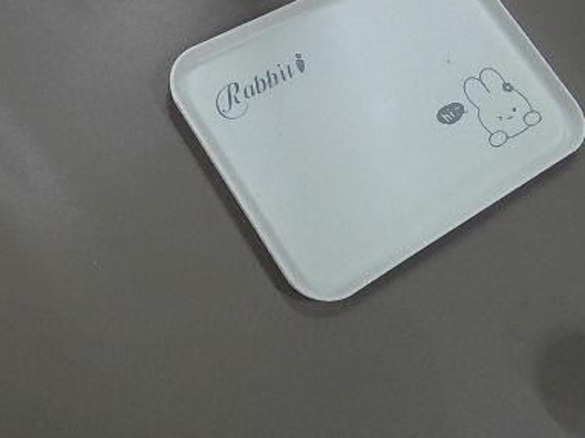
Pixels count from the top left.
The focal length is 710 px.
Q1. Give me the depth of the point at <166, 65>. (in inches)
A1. 21.1 in

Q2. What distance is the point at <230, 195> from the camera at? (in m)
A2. 0.518 m

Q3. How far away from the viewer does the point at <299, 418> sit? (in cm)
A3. 48.2 cm

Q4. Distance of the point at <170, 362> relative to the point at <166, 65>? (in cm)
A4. 22.4 cm

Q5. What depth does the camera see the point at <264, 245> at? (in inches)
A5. 20.2 in

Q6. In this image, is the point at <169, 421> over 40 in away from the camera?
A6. no

